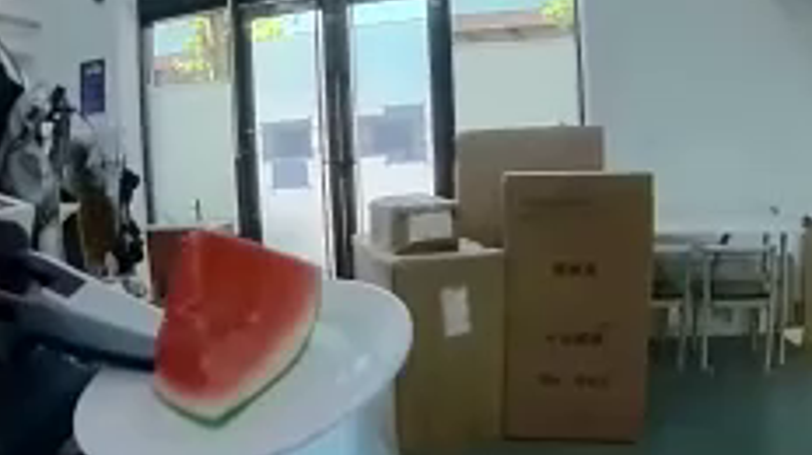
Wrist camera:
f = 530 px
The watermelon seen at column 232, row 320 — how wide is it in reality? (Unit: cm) 5.8 cm.
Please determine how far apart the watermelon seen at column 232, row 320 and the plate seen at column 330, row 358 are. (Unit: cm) 4.3 cm.
